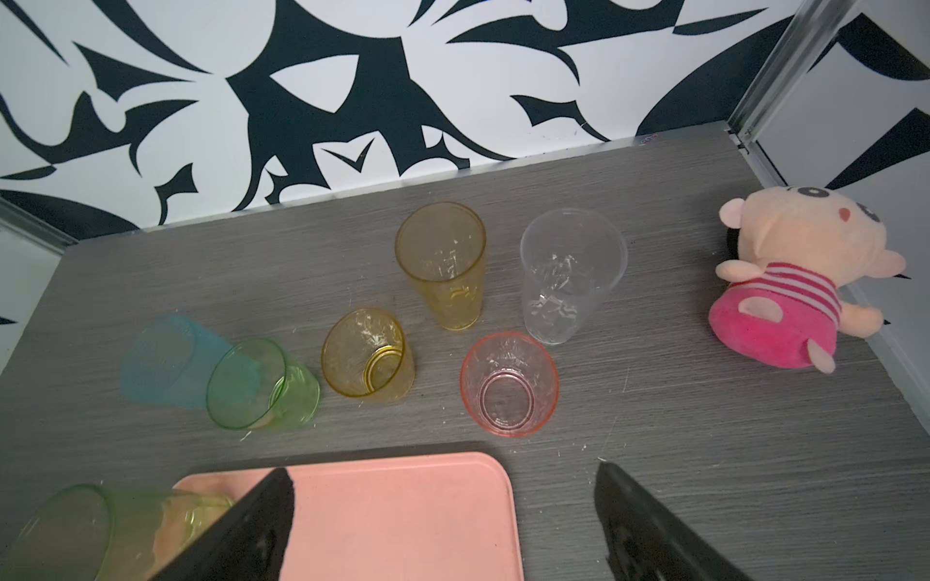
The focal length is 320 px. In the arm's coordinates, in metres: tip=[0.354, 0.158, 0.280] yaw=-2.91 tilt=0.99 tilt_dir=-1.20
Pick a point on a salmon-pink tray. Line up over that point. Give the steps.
Salmon-pink tray: at (418, 517)
Where the gripper would land: (497, 483)
Offset right in the picture ≈ -0.080 m
Offset up in the picture ≈ -0.027 m
Picture right, in the arm's axes = (cos(yaw), sin(yaw)) = (cos(-2.91), sin(-2.91)) = (-0.973, -0.230)
Picture up, in the arm's axes = (-sin(yaw), cos(yaw)) = (0.230, -0.973)
Move = offset right × picture right + offset up × picture up = -0.080 × (-0.973, -0.230) + (-0.027) × (0.230, -0.973) = (0.072, 0.045) m
Goal = tip + move = (0.354, 0.158) + (0.072, 0.045) = (0.426, 0.203) m
Distance to move = √(0.072² + 0.045²) = 0.085 m
Lined up before moving (within 0.02 m)? 0.085 ≥ 0.02, so no
